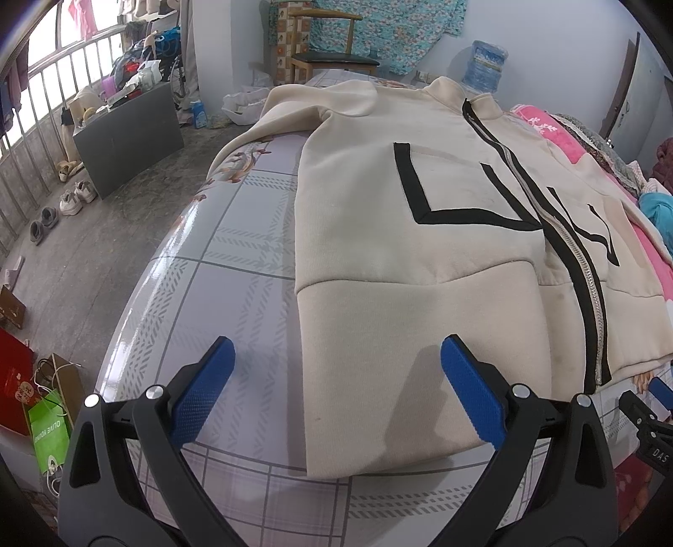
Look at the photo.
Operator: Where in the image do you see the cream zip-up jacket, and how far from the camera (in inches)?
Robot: (403, 269), 5.6 inches
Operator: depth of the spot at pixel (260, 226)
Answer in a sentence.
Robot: The spot at pixel (260, 226) lies at roughly 6.4 inches from the camera.
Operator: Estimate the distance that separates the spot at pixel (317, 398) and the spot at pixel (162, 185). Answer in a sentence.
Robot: Measured point to point, the spot at pixel (317, 398) and the spot at pixel (162, 185) are 48.0 inches apart.
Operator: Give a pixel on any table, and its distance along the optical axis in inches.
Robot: (236, 269), 5.5 inches
